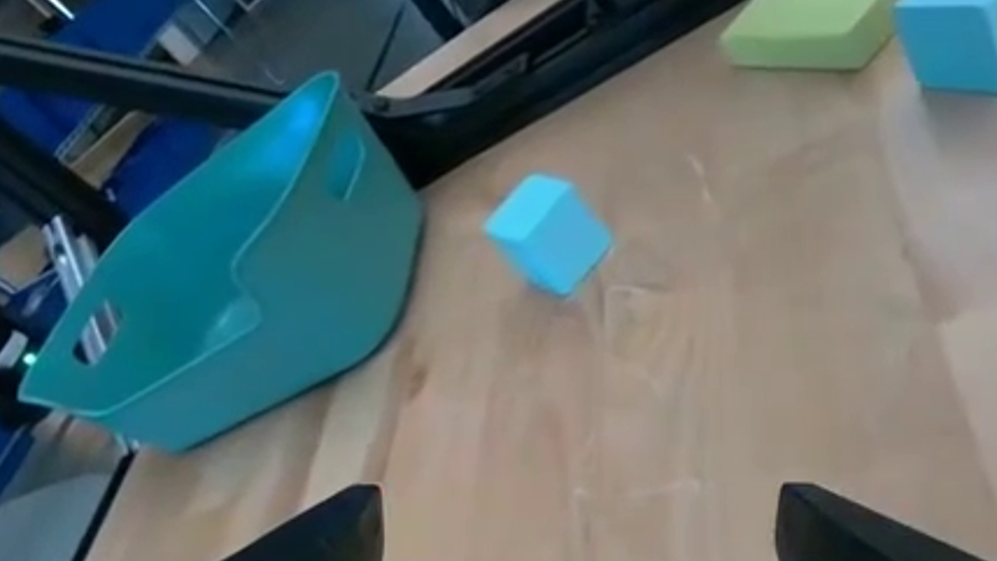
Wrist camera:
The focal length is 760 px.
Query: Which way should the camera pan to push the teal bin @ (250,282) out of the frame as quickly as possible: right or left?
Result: right
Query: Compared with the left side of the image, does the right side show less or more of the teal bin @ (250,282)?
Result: less
